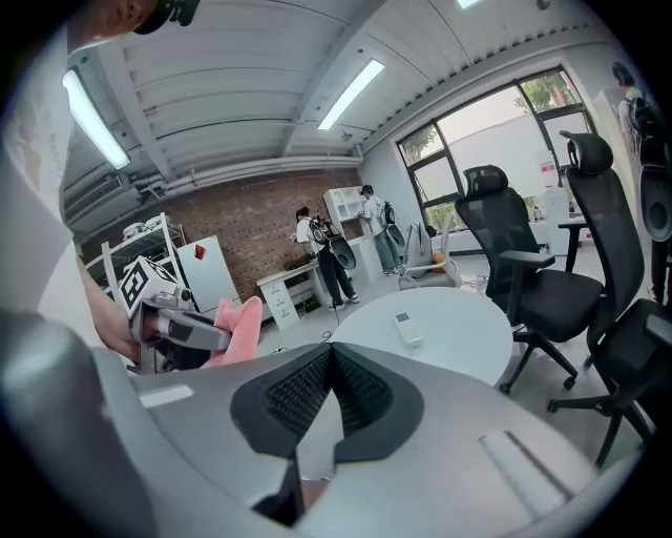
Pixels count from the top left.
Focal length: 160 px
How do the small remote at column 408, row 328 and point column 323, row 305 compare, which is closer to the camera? the small remote at column 408, row 328
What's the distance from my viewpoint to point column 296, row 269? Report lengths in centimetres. 229.9 centimetres
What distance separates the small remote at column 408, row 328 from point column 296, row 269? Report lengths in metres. 2.078 metres
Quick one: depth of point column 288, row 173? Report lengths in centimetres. 273.5 centimetres
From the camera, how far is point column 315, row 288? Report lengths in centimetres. 261.9 centimetres
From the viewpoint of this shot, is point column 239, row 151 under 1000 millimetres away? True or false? false
